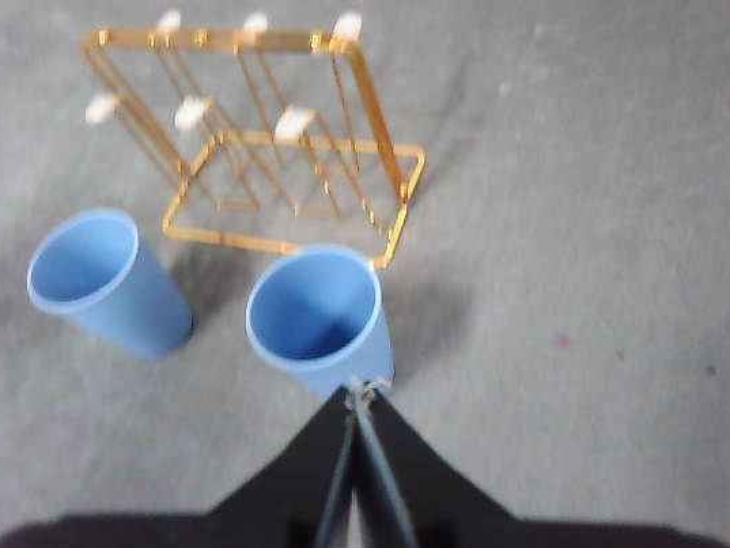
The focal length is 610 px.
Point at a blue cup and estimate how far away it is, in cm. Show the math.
Pixel: (78, 282)
Edge pixels: (59, 226), (144, 355)
Size in the image = √((144 - 59)² + (355 - 226)²) = 154 px
True size ≈ 11.6 cm
Distance from the camera = focal length · true size / size in the image = 610 · 11.6 / 154 = 45.9 cm
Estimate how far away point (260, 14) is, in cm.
73.1
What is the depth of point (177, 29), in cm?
49.7
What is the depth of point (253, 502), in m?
0.08
